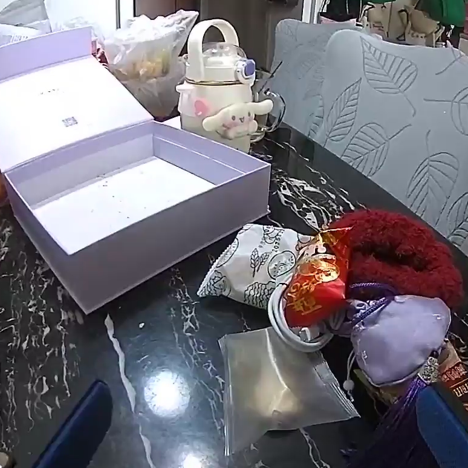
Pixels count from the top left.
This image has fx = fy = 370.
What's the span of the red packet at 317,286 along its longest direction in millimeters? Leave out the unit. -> 62
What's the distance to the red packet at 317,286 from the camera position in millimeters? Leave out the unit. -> 216
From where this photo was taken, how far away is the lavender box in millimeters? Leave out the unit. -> 417
